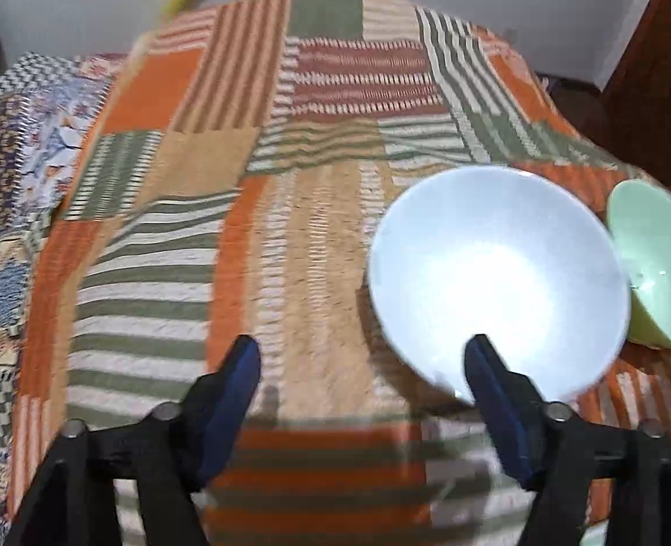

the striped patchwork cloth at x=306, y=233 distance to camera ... 0.228 metres.
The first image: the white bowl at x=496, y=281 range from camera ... 0.209 metres.
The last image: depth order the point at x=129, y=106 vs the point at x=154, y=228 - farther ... The point at x=129, y=106.
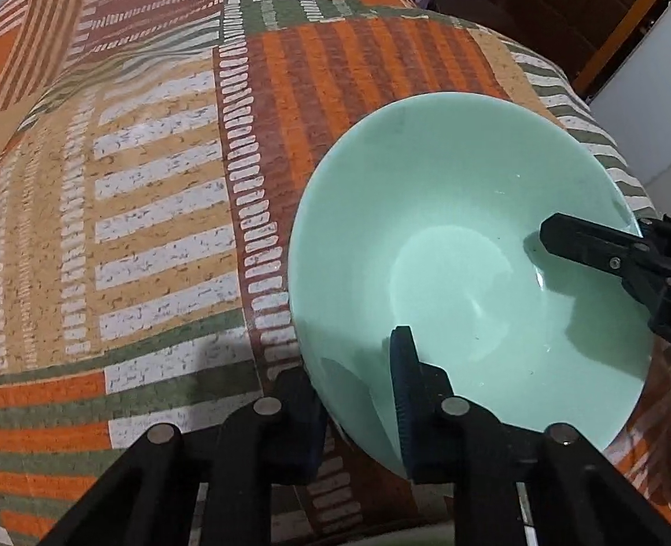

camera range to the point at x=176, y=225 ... 0.151 metres.
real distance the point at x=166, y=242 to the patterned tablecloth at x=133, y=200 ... 0.033 metres.
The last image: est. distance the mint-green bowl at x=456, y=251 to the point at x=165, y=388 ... 0.136 metres.
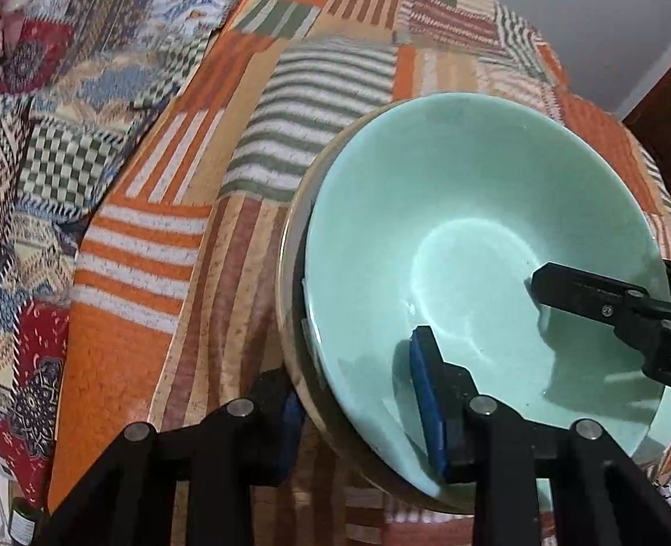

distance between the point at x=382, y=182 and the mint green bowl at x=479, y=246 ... 0.057 metres.
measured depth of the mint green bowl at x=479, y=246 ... 0.145 metres.
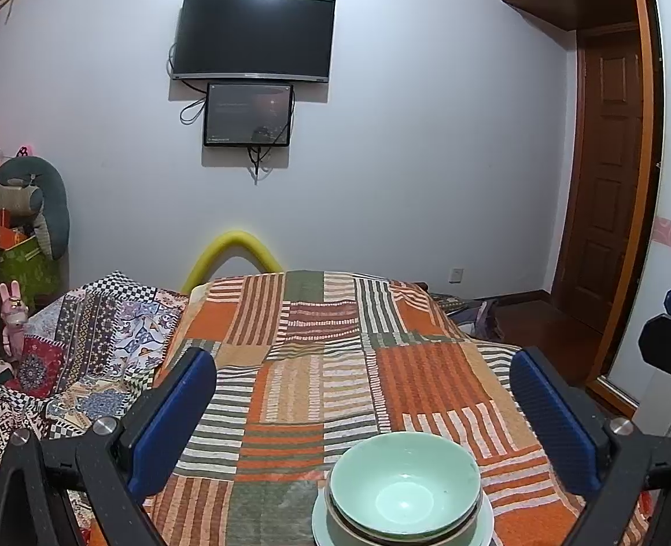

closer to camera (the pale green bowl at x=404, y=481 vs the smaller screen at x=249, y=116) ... The pale green bowl.
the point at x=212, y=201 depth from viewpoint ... 1.603 metres.
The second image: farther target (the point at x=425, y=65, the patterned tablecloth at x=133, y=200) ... The point at x=425, y=65.
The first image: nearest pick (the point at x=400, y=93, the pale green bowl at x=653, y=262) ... The pale green bowl at x=653, y=262.
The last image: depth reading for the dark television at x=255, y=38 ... 1.318 metres.
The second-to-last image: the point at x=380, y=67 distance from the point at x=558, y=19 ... 1.706 metres.
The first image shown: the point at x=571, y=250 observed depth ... 0.183 metres.
